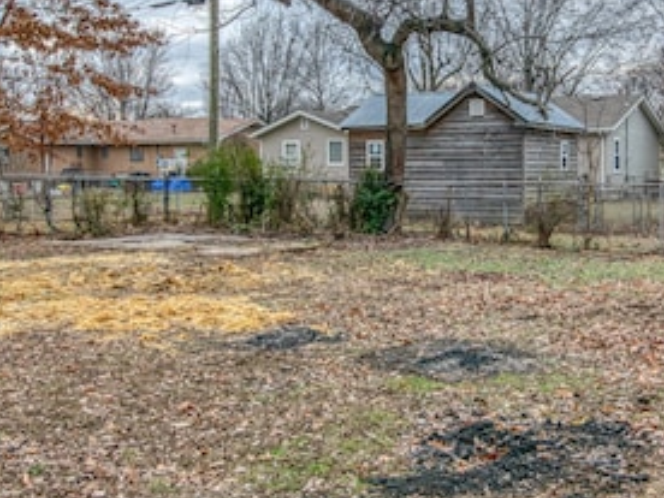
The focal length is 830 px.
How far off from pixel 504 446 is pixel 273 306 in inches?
170

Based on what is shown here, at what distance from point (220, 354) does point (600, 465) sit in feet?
10.6

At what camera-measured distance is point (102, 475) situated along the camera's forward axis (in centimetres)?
404

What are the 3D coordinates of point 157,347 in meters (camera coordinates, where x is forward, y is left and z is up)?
(6.59, 1.25, -0.70)

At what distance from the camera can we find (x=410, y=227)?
15.5 meters

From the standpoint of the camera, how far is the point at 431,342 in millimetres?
6472

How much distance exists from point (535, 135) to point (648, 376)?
15024 mm

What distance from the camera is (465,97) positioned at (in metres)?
19.5

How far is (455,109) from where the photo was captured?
19.9m

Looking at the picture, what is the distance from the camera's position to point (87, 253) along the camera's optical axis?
507 inches

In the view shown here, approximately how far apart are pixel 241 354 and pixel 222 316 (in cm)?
149

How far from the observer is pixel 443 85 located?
3378 centimetres

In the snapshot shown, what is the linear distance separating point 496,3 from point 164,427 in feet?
42.8

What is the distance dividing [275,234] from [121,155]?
108ft

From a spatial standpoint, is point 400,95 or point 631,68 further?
point 631,68

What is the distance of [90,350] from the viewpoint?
654 cm

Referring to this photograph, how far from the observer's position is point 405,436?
14.3 feet

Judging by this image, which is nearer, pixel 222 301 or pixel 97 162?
pixel 222 301

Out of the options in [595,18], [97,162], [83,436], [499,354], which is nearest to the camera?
[83,436]

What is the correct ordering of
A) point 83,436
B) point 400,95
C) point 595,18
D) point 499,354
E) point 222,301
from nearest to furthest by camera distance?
point 83,436 < point 499,354 < point 222,301 < point 400,95 < point 595,18

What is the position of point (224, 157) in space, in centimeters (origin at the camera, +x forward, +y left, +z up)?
(1597, 194, 175)

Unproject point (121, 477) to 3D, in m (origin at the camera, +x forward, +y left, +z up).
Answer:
(4.00, 0.89, -0.99)

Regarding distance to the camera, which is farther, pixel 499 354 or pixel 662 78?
pixel 662 78
